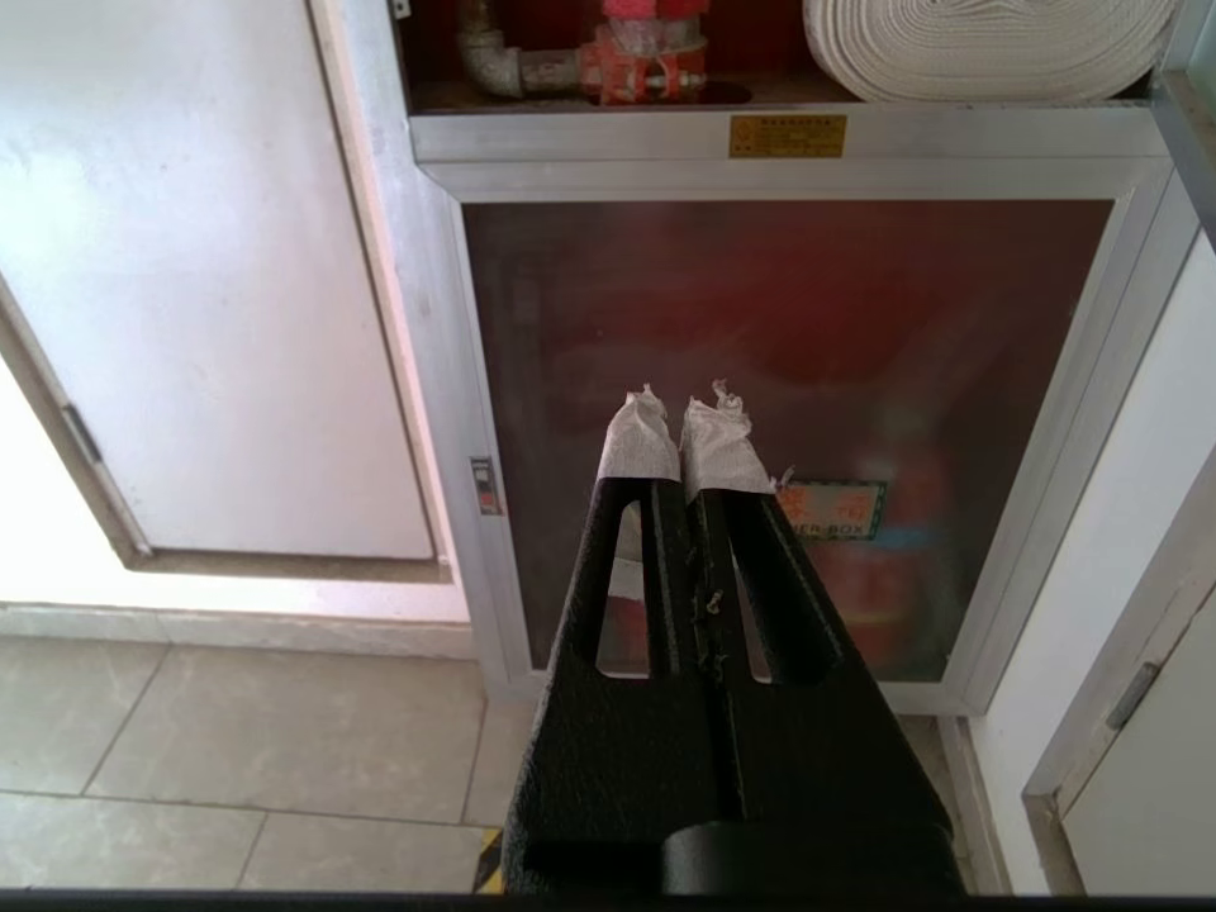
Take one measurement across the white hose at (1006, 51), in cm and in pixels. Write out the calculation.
Actual size ~ 25.9 cm
Opposite edges: (812, 51), (1160, 51)
Size in pixels = 1160 - 812 = 348 px
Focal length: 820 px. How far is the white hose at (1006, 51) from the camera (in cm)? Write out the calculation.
Distance = focal length * actual size / size in pixels = 820 * 25.9 / 348 = 61.0 cm
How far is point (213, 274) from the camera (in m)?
1.036
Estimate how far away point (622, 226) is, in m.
0.722
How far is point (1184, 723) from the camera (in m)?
0.725
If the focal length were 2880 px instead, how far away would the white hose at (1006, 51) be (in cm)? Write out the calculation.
Distance = focal length * actual size / size in pixels = 2880 * 25.9 / 348 = 214.3 cm
